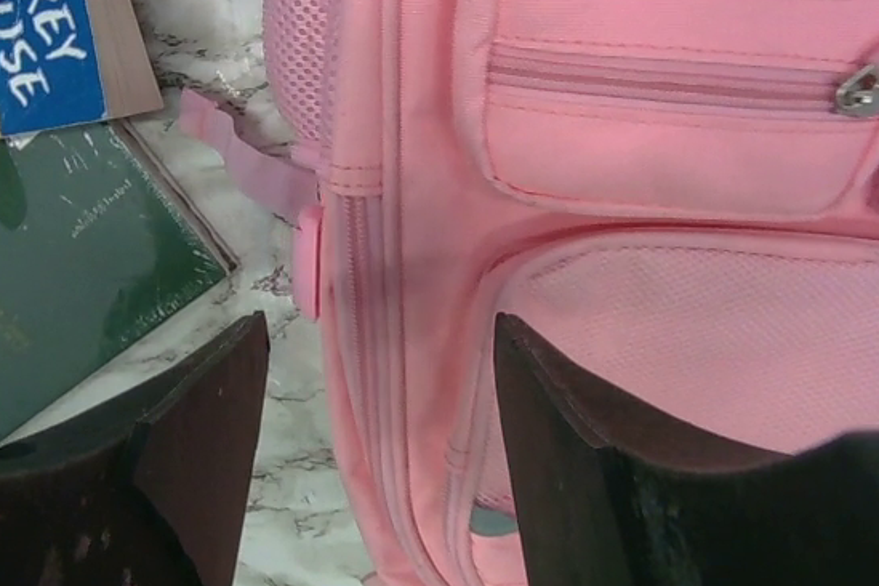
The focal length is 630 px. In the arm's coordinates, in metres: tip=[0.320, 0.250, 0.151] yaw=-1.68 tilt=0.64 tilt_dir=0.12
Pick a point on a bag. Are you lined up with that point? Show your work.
Bag: at (596, 100)
Where the gripper would land if lowered straight down: (404, 288)
Error right in the image ~ 0.049 m
Error up in the image ~ 0.053 m
Image right, in the arm's axes = (cos(yaw), sin(yaw)) = (cos(-1.68), sin(-1.68)) = (-0.109, -0.994)
Image up, in the arm's axes = (-sin(yaw), cos(yaw)) = (0.994, -0.109)
Move = error right * image right + error up * image up = 0.049 * (-0.109, -0.994) + 0.053 * (0.994, -0.109) = (0.047, -0.054) m
New position = tip + move = (0.320, 0.250) + (0.047, -0.054) = (0.367, 0.196) m
Distance to move = sqrt(0.047**2 + (-0.054)**2) = 0.072 m
Lined up (within 0.02 m)? 0.072 >= 0.02, so no
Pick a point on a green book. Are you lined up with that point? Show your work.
Green book: at (37, 256)
Where the gripper would land if lowered straight down: (404, 288)
Error right in the image ~ -0.193 m
Error up in the image ~ -0.018 m (measured parallel to the ground, though from here the point appears above the landing spot)
Image right, in the arm's axes = (cos(yaw), sin(yaw)) = (cos(-1.68), sin(-1.68)) = (-0.109, -0.994)
Image up, in the arm's axes = (-sin(yaw), cos(yaw)) = (0.994, -0.109)
Move = error right * image right + error up * image up = -0.193 * (-0.109, -0.994) + (-0.018) * (0.994, -0.109) = (0.003, 0.194) m
New position = tip + move = (0.320, 0.250) + (0.003, 0.194) = (0.323, 0.444) m
Distance to move = sqrt(0.003**2 + 0.194**2) = 0.194 m
Lined up (within 0.02 m)? 0.194 >= 0.02, so no
